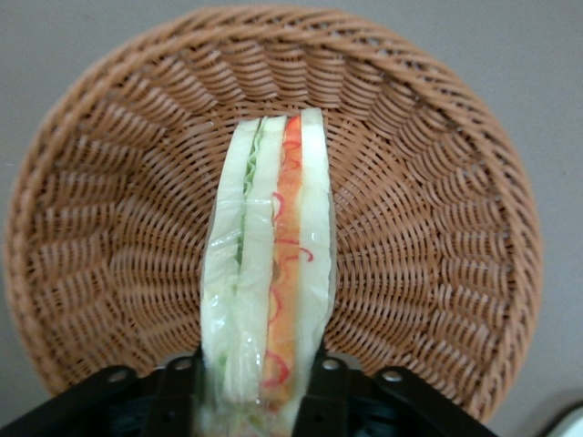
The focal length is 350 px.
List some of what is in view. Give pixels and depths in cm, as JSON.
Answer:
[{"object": "basket", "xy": [436, 228], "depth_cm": 22.4}, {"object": "sandwich", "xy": [271, 264], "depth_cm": 14.1}]

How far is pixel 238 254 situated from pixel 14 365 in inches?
9.56

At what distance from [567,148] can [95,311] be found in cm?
32.7

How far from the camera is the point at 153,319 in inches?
9.54

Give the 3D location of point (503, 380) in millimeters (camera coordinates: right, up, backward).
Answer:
(117, -88, -197)

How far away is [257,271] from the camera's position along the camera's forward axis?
140mm

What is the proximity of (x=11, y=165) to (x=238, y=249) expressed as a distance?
19.7cm

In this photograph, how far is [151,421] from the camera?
0.277ft

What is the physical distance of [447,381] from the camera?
216mm

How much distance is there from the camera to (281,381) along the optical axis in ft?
0.41

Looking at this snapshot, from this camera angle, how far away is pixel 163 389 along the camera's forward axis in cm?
10.3

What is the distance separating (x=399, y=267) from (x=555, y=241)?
11.2 centimetres

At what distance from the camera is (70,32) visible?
0.720 ft

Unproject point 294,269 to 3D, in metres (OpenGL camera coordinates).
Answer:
(0.000, -0.018, -0.142)

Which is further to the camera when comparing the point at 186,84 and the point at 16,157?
the point at 16,157

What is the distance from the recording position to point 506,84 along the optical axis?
8.73 inches

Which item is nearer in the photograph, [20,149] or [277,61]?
[277,61]

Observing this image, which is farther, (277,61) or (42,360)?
(42,360)
